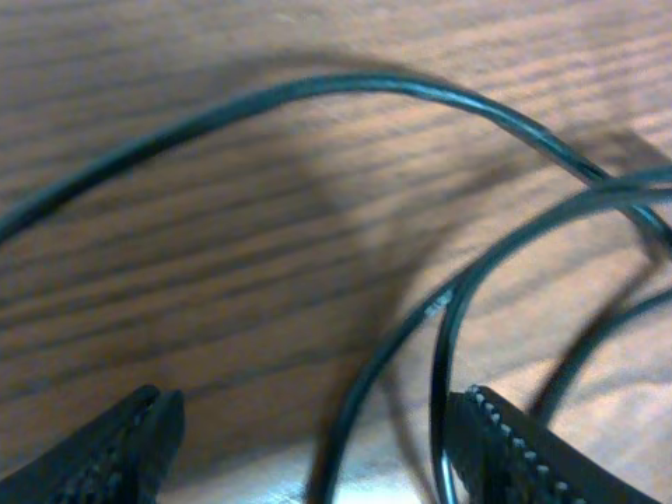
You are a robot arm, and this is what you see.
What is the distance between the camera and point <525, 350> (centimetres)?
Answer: 13.1 cm.
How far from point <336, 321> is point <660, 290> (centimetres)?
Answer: 11.1 cm.
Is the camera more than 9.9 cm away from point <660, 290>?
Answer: Yes.
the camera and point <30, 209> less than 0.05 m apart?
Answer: No.
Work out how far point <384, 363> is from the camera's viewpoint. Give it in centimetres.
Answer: 11.6 cm.
